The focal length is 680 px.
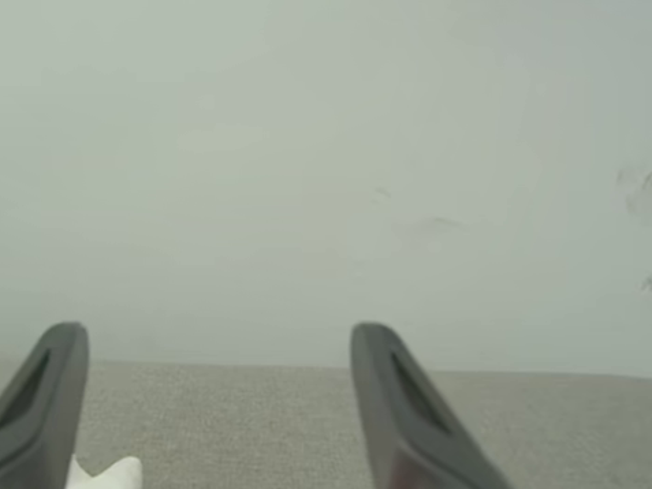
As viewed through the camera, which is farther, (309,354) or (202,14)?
(309,354)

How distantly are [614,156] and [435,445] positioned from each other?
0.59 metres

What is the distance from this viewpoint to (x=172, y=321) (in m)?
0.64

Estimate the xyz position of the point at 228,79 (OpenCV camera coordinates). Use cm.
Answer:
(-8.4, -14.1, 58.0)

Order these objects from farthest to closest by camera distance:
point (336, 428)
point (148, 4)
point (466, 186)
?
point (466, 186), point (148, 4), point (336, 428)

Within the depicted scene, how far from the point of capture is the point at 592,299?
2.167ft

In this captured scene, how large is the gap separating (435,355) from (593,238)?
6.86 inches

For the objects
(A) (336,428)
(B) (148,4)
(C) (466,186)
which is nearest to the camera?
(A) (336,428)

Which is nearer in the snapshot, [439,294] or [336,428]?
[336,428]

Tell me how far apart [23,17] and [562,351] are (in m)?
0.58

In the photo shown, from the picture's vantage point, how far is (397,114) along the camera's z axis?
1.964ft

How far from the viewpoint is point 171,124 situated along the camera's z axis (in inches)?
23.06

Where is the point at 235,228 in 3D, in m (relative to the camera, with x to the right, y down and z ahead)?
(-0.084, -0.015, 0.616)

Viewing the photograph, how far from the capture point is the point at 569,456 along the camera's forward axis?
1.291 feet

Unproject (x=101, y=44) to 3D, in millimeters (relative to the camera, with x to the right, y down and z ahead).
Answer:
(-191, -172, 563)

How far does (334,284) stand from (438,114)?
0.573 ft

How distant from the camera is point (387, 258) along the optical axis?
0.63m

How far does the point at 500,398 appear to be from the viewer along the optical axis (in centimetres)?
46.2

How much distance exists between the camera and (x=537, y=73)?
0.60m

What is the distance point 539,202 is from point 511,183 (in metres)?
0.03

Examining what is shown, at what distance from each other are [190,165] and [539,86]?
301 mm

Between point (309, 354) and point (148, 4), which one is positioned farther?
point (309, 354)

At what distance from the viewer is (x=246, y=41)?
572 mm
